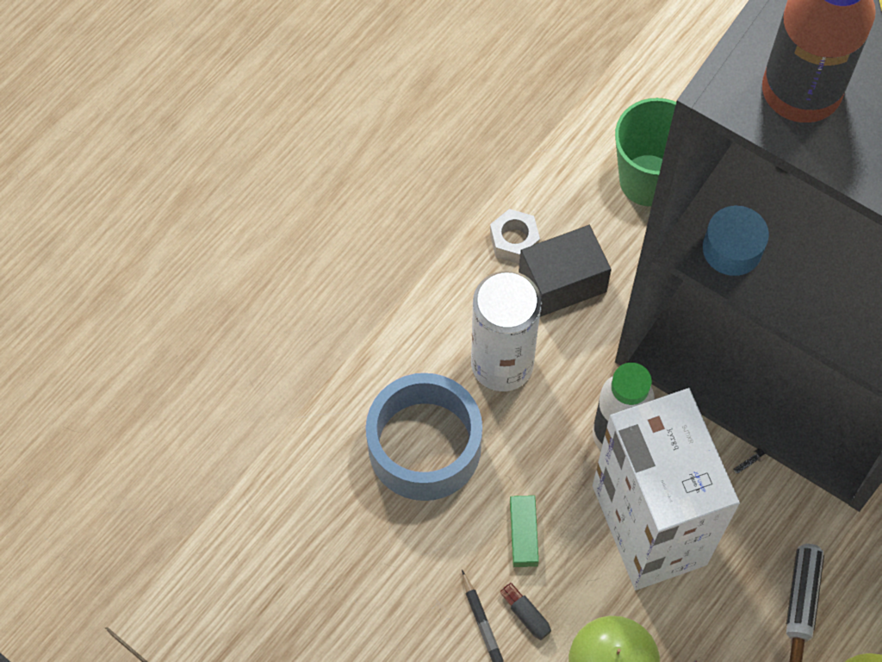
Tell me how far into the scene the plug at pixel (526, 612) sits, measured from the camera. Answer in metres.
Around 1.3 m
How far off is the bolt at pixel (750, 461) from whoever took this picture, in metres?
Around 1.4 m
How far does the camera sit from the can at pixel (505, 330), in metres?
Around 1.3 m
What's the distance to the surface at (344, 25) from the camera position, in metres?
Around 2.5 m
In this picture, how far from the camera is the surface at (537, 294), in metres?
Around 1.3 m
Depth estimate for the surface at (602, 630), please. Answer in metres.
Around 1.3 m
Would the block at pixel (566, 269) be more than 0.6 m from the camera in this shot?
Yes
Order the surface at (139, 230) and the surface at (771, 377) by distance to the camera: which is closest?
The surface at (771, 377)
